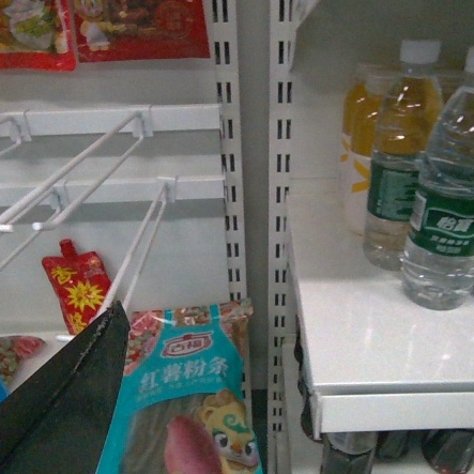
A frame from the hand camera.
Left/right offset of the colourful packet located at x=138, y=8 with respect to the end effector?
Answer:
Left: 13.4 centimeters.
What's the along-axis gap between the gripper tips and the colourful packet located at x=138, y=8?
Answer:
42.2 centimeters.
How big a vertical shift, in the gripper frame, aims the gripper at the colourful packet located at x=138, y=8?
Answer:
Up: 3.8 centimeters.
